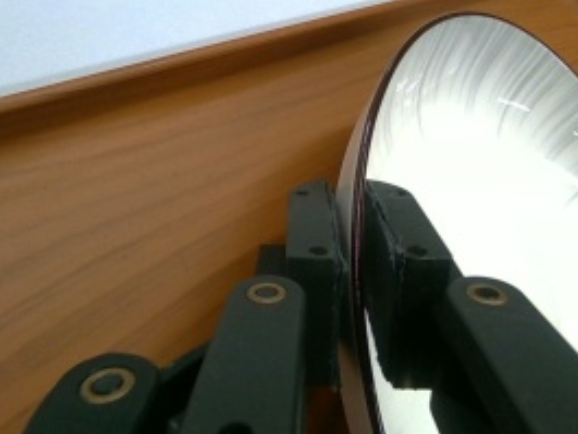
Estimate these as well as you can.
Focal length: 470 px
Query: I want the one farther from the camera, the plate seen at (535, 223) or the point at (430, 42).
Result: plate seen at (535, 223)
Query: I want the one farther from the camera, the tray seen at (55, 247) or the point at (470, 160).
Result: point at (470, 160)
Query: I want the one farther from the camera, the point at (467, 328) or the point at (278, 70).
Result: point at (278, 70)
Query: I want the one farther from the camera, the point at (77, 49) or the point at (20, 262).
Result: point at (77, 49)
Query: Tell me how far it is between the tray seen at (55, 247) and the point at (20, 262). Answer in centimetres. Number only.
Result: 0.7
